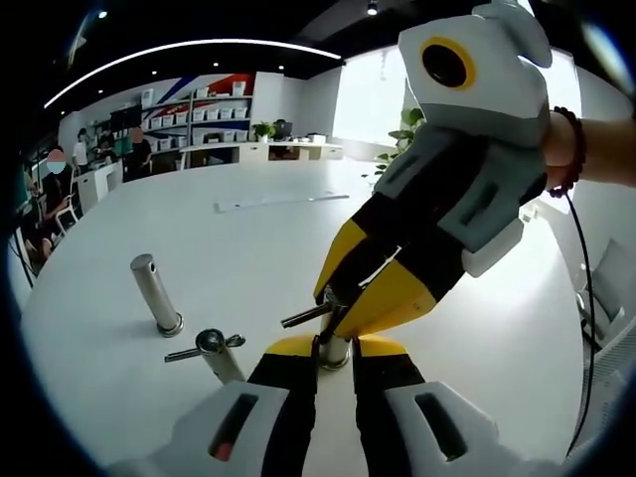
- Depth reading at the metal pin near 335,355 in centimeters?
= 11.7
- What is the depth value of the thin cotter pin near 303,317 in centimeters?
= 9.7
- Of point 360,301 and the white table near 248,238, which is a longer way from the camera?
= white table near 248,238
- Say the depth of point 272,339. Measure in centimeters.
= 14.1
